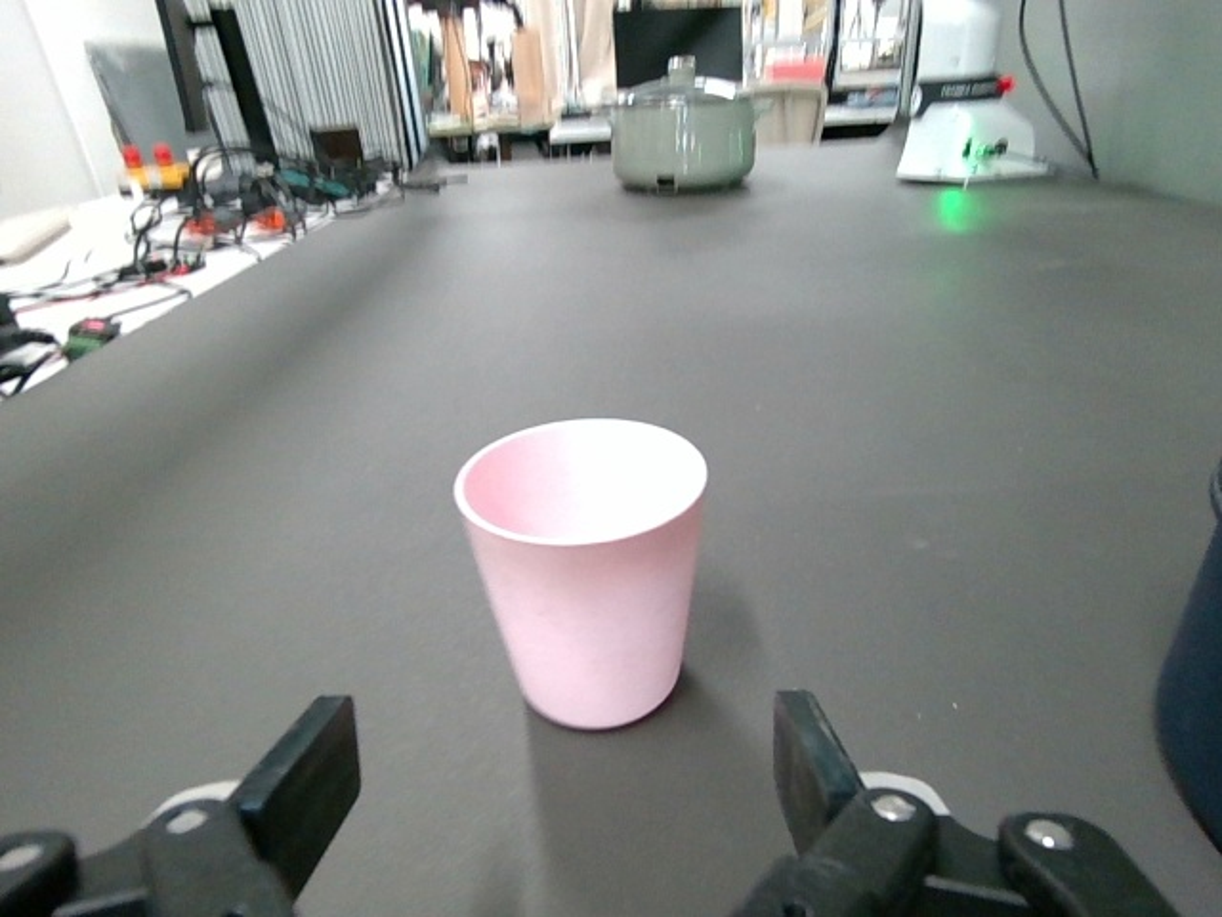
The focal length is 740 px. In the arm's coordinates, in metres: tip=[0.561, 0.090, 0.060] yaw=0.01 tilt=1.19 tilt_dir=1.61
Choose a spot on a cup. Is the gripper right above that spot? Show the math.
Cup: pixel (583, 568)
Going straight down, the gripper lands at: (595, 903)
Offset right in the image ≈ 0.002 m
Offset up in the image ≈ 0.046 m
Image right, in the arm's axes = (cos(yaw), sin(yaw)) = (cos(0.01), sin(0.01)) = (1.000, 0.010)
Image up, in the arm's axes = (-sin(yaw), cos(yaw)) = (-0.010, 1.000)
Move = offset right · image right + offset up · image up = 0.002 · (1.000, 0.010) + 0.046 · (-0.010, 1.000) = (0.002, 0.046) m
New position = tip + move = (0.561, 0.090) + (0.002, 0.046) = (0.563, 0.136) m
Length of the move = √(0.002² + 0.046²) = 0.046 m
Lined up (within 0.02 m)? 0.046 ≥ 0.02, so no
